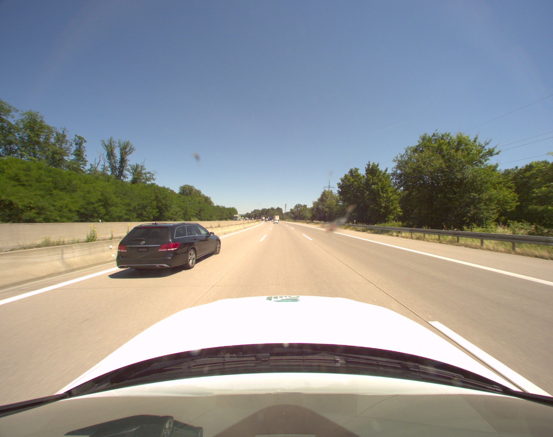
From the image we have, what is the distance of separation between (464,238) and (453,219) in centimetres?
683

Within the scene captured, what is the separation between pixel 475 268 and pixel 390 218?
28.3m

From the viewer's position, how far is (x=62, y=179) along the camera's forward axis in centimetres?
3241

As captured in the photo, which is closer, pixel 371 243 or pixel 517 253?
pixel 517 253

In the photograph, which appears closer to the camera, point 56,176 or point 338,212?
point 56,176

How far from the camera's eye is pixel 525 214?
188ft

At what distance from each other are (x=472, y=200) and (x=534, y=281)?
1702cm

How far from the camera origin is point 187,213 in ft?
228

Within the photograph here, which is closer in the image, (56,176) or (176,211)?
(56,176)

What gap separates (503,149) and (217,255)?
24.1 meters

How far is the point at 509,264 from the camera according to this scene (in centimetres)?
637

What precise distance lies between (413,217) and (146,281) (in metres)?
23.2

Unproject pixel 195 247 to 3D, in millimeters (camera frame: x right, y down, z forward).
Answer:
(-2877, 1007, 6978)

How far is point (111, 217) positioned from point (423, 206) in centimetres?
4578

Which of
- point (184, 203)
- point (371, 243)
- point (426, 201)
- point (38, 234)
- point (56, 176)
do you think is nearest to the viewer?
point (38, 234)

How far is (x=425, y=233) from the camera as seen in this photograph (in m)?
14.0

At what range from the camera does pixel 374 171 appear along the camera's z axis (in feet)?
105

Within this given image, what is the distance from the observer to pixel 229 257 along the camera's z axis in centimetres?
864

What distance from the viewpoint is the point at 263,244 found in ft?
42.1

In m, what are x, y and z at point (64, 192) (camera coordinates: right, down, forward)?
(-32.97, -3.80, 31.68)

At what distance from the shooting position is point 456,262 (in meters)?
6.71

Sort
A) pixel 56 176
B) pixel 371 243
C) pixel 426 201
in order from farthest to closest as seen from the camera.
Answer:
pixel 56 176, pixel 426 201, pixel 371 243

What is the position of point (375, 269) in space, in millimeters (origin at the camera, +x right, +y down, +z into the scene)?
(2792, 1513, 6055)
